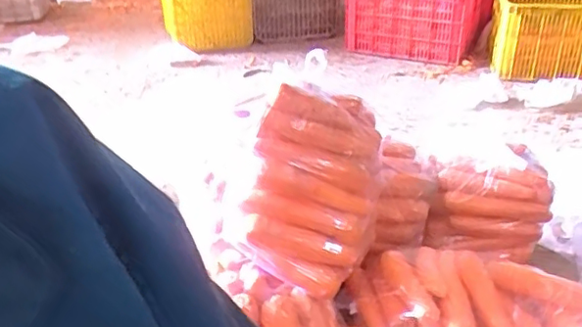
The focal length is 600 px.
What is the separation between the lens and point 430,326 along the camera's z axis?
97.0cm

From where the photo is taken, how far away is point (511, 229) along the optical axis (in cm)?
120.2

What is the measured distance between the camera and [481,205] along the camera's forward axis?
1208 mm

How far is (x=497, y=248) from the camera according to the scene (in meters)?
1.233

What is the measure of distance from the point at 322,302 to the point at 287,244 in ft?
0.377

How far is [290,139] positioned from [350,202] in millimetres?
147

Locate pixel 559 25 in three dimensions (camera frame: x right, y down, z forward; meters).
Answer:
(1.034, -0.529, 2.305)

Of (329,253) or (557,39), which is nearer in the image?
(329,253)

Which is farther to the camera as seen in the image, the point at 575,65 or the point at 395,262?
the point at 575,65

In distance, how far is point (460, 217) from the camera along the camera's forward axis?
123.5cm

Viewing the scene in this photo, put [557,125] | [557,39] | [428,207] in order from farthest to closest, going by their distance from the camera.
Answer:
[557,39], [557,125], [428,207]

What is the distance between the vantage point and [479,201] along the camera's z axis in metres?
1.211

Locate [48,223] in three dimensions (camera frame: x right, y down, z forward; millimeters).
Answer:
(-74, 18, 184)

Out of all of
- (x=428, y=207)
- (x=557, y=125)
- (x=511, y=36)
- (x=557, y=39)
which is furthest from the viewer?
(x=511, y=36)

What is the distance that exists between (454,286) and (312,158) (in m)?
0.323

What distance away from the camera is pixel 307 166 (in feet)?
3.307

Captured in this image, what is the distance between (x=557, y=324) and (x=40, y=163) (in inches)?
38.75

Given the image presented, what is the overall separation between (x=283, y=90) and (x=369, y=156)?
19.0 centimetres

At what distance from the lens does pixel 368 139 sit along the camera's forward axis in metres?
1.055

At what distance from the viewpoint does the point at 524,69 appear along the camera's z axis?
8.989 ft

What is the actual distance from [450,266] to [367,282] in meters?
0.150

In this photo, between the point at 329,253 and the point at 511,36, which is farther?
the point at 511,36

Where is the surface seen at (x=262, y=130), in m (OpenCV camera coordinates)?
(-0.048, -0.055, 1.003)
